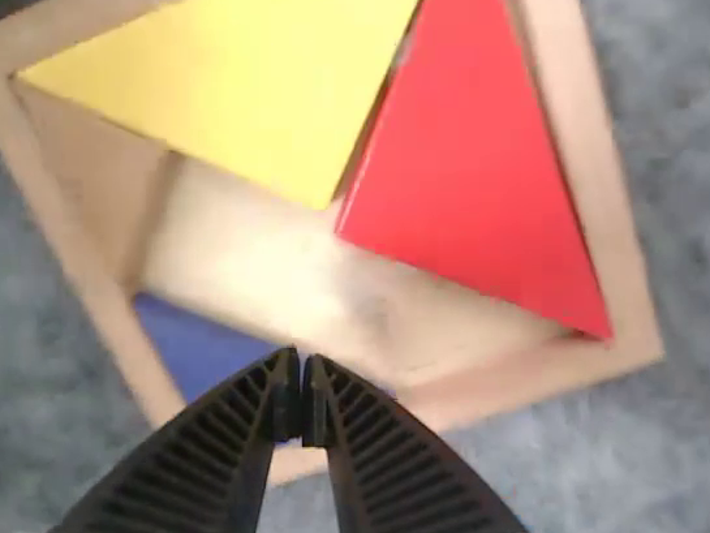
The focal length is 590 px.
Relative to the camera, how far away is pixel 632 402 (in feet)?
0.501

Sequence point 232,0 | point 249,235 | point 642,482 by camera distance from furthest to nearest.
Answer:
point 642,482
point 249,235
point 232,0

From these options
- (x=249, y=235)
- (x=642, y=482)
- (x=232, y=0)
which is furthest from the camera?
(x=642, y=482)

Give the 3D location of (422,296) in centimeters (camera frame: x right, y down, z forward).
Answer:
(1.7, 0.7, 14.3)

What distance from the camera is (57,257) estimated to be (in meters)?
0.142

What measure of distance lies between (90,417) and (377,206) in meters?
0.096

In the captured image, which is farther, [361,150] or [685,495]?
[685,495]

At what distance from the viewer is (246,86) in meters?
0.121

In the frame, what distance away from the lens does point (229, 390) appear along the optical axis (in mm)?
109

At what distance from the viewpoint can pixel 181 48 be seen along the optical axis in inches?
4.67

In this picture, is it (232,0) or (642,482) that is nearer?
(232,0)

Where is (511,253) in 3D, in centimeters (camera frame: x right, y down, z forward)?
(3.5, -0.3, 13.3)

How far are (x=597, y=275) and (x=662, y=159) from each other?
2.9 cm

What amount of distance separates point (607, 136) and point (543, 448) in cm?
8.2

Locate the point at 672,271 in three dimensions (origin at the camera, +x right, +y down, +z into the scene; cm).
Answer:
(7.6, 0.1, 14.2)

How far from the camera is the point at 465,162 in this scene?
0.417 feet

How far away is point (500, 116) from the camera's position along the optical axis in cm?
12.4

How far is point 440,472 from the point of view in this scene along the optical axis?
92 mm

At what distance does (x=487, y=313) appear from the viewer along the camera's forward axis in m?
0.144

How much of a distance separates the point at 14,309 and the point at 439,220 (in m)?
0.107

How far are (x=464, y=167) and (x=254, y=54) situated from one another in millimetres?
50

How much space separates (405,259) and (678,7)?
0.077 meters

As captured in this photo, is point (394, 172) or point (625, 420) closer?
point (394, 172)
